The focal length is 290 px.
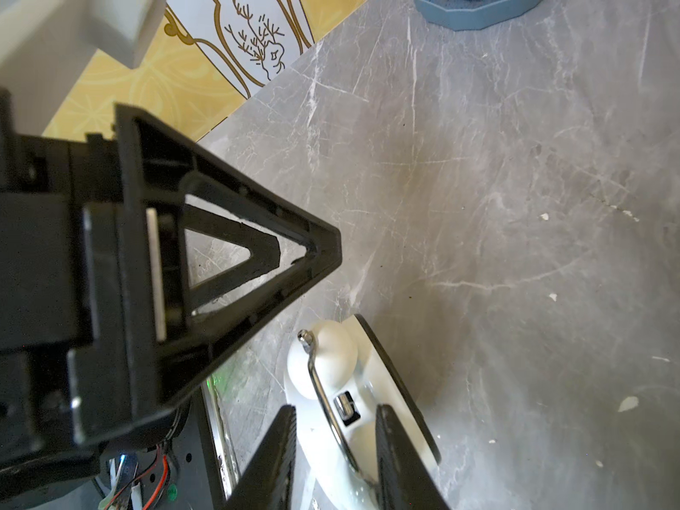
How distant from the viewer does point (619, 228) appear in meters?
0.180

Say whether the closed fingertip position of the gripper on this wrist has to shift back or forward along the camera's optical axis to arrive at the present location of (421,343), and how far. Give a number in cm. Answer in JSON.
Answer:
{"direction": "forward", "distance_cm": 10.3}

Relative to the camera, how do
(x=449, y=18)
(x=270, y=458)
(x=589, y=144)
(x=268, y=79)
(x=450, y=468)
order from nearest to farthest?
(x=270, y=458) < (x=450, y=468) < (x=589, y=144) < (x=449, y=18) < (x=268, y=79)

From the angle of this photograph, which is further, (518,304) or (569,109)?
(569,109)

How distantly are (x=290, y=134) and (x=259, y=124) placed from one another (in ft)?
0.162

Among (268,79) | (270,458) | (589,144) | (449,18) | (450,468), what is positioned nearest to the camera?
(270,458)

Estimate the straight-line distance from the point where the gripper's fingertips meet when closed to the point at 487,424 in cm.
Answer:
12.8

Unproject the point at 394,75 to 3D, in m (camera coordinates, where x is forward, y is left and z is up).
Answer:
(0.268, -0.050, 0.154)

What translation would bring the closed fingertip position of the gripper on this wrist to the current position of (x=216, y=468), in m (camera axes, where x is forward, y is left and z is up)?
(0.124, 0.093, -0.104)

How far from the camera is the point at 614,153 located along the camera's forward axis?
0.192 metres

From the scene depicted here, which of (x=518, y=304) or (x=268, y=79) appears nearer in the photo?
(x=518, y=304)

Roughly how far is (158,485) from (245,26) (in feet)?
1.412

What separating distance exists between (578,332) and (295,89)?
31.7 cm

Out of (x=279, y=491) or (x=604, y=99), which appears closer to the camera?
(x=279, y=491)

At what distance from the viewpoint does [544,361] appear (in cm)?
17.4

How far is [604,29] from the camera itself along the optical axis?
216mm

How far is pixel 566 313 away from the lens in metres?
0.177

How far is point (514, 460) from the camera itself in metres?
0.166

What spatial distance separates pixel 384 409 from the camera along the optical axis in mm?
89

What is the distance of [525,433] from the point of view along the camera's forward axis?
0.549ft

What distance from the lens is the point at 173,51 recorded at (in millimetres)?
322

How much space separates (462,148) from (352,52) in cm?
15.9

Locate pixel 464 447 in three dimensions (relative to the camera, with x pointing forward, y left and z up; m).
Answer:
(0.175, -0.074, -0.108)

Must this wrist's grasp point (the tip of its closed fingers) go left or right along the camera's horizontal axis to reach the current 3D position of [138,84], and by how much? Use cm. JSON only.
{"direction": "left", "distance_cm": 24.0}

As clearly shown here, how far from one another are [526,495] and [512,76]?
0.863 feet

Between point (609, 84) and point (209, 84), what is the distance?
397 mm

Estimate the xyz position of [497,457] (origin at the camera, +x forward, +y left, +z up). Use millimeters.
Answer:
(168, -90, -109)
